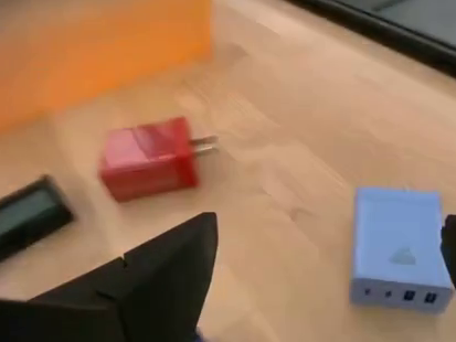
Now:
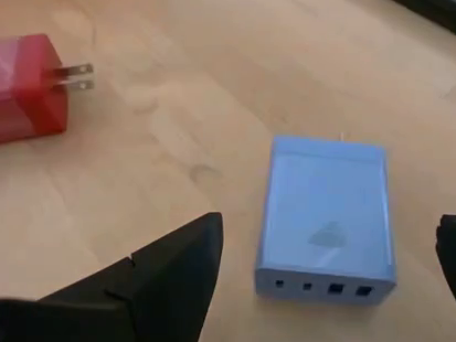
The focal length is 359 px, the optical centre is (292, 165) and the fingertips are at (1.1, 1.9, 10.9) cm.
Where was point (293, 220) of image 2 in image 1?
[376, 245]
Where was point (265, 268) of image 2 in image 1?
[357, 278]
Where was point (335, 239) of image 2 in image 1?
[408, 259]
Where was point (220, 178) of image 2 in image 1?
[315, 219]
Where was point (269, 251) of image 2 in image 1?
[359, 267]
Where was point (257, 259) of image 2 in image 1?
[350, 274]
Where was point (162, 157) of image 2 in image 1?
[270, 203]
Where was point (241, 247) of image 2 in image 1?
[336, 269]
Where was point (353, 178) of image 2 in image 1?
[419, 215]
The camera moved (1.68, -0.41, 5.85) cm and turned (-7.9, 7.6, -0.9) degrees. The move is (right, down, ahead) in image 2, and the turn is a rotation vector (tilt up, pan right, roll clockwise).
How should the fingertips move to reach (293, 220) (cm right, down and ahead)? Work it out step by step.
In image 1: (376, 245)
Lens distortion: small
With the camera's turn undone = (376, 245) rotated by (7.9, -7.6, 0.9) degrees = (325, 194)
Shift in x = 325 − 293 = 32 px
Pixels from centre = 325 − 292 = 33 px
Depth = (focal length × move right − pixels from centre × move ahead) ÷ shift = (359 × 1.68 − 33 × 5.85) ÷ 32 = (603.12 − 193.05) ÷ 32 = 410.07 ÷ 32 = 12.8 cm
Right of the camera = (x − centre x) × depth ÷ focal length = (293 − 292) × 12.8 ÷ 359 = 0.0 cm
Down from the camera = (y − centre y) × depth ÷ focal length = (220 − 165) × 12.8 ÷ 359 = 2.0 cm
Offset = (right, down, depth) − fingertips = (0.0, 2.0, 12.8) − (1.1, 1.9, 10.9) = (-1.1, 0.1, 1.9) cm
Is that point where the fingertips would close? no
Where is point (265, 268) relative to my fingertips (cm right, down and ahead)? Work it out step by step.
In image 1: (357, 278)
Lens distortion: small
With the camera's turn undone = (357, 278) rotated by (7.9, -7.6, 0.9) degrees = (306, 225)
Shift in y = 225 − 268 = -43 px
Pixels from centre = 225 − 165 = 60 px
Depth = (focal length × move down − pixels from centre × move ahead) ÷ shift = (359 × (-0.41) − 60 × 5.85) ÷ (-43) = (-147.19 − 351) ÷ (-43) = -498.19 ÷ (-43) = 11.6 cm
Right of the camera = (x − centre x) × depth ÷ focal length = (265 − 292) × 11.6 ÷ 359 = -0.9 cm
Down from the camera = (y − centre y) × depth ÷ focal length = (268 − 165) × 11.6 ÷ 359 = 3.3 cm
Offset = (right, down, depth) − fingertips = (-0.9, 3.3, 11.6) − (1.1, 1.9, 10.9) = (-2.0, 1.4, 0.7) cm
Is that point where the fingertips would close? maybe
